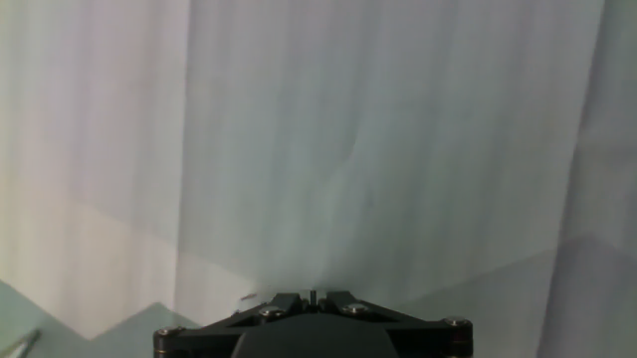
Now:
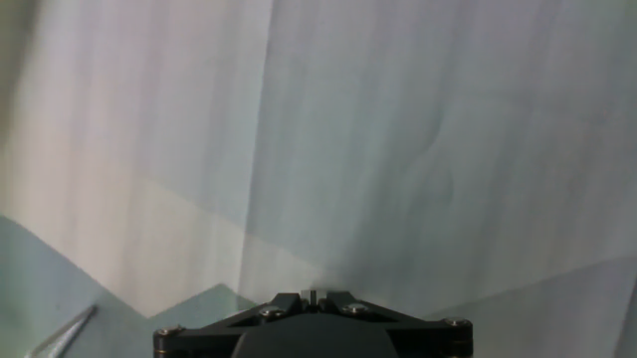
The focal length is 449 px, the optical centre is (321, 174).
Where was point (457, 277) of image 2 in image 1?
[385, 283]
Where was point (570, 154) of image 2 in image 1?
[482, 157]
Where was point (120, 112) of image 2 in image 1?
[50, 140]
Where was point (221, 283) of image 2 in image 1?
[157, 302]
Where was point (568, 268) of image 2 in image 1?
[491, 268]
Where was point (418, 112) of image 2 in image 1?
[334, 124]
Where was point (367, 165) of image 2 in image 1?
[290, 178]
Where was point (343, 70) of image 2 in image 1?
[260, 87]
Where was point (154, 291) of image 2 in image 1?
[93, 313]
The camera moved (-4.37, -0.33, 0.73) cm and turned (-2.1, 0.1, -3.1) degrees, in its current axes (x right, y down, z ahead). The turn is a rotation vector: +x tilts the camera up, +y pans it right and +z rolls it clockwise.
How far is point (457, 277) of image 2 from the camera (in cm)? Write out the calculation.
In image 1: (385, 283)
Lens distortion: small
Corrected for the turn = (385, 283) rotated by (2.1, -0.1, 3.1) degrees = (378, 269)
Disparity in x = 378 - 457 = -79 px
Pixels from centre = 378 - 321 = 57 px
Depth = (focal length × move right - pixels from centre × move ahead) / disparity = (449 × (-4.37) - 57 × 0.73) / (-79) = (-1962.13 - 41.61) / (-79) = -2003.74 / (-79) = 25.4 cm
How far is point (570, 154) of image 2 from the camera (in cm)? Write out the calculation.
In image 1: (482, 157)
Lens distortion: small
Corrected for the turn = (482, 157) rotated by (2.1, -0.1, 3.1) degrees = (483, 149)
Disparity in x = 483 - 570 = -87 px
Pixels from centre = 483 - 321 = 162 px
Depth = (focal length × move right - pixels from centre × move ahead) / disparity = (449 × (-4.37) - 162 × 0.73) / (-87) = (-1962.13 - 118.26) / (-87) = -2080.39 / (-87) = 23.9 cm
